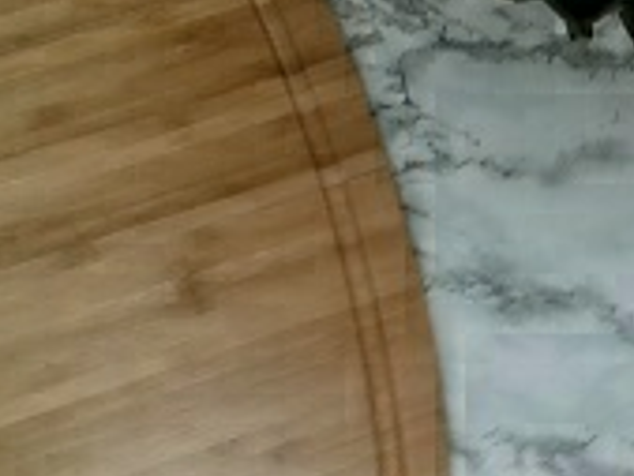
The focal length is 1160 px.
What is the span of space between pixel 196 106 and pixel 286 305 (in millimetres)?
78

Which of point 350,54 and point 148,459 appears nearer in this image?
point 148,459

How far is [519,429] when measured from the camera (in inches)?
16.33

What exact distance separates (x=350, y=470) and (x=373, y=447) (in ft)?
0.035

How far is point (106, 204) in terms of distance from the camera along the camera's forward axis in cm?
40.9

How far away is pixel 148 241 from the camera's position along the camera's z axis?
1.336 feet

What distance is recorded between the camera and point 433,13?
443 mm

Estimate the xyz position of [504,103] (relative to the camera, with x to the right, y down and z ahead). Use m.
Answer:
(0.072, -0.052, 0.437)

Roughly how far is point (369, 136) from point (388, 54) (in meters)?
0.042

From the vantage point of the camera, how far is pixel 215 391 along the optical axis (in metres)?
0.398

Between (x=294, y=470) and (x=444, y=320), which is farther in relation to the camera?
(x=444, y=320)

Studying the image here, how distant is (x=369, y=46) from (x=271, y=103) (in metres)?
0.050

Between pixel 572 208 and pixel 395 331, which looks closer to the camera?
pixel 395 331

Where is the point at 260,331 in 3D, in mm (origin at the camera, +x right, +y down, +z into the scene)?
(-19, 32, 402)

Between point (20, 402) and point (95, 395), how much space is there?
25 mm

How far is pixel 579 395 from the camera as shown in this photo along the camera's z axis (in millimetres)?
417

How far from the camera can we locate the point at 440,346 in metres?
0.419

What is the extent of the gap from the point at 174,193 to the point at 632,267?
170 millimetres

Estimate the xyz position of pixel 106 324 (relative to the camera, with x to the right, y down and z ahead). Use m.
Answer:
(-0.071, 0.029, 0.402)

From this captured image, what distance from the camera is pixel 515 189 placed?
431mm

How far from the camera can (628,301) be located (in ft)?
1.390
